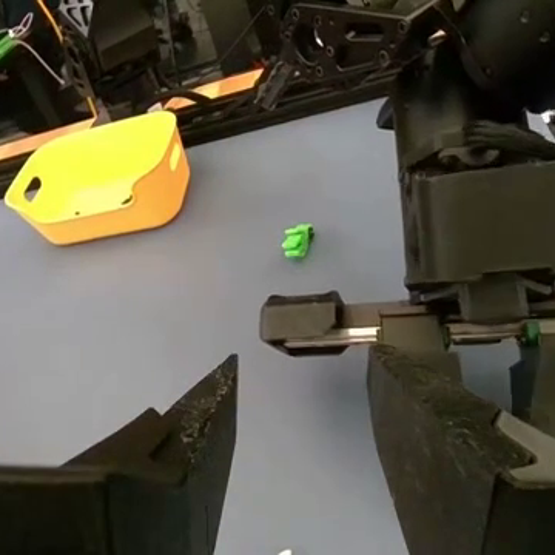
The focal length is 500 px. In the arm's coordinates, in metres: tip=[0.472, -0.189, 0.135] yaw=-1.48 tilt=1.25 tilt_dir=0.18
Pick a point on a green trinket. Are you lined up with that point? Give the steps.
Green trinket: at (298, 239)
Spot straight below the gripper: below the picture
Error right in the picture ≈ -0.003 m
Error up in the picture ≈ 0.210 m
Picture right, in the arm's axes = (cos(yaw), sin(yaw)) = (cos(-1.48), sin(-1.48)) = (0.091, -0.996)
Picture up, in the arm's axes = (-sin(yaw), cos(yaw)) = (0.996, 0.091)
Move = error right × picture right + error up × picture up = -0.003 × (0.091, -0.996) + 0.210 × (0.996, 0.091) = (0.209, 0.022) m
Target = tip + move = (0.472, -0.189) + (0.209, 0.022) = (0.681, -0.167) m
Distance to move = √(0.209² + 0.022²) = 0.210 m
Lined up (within 0.02 m)? 0.210 ≥ 0.02, so no
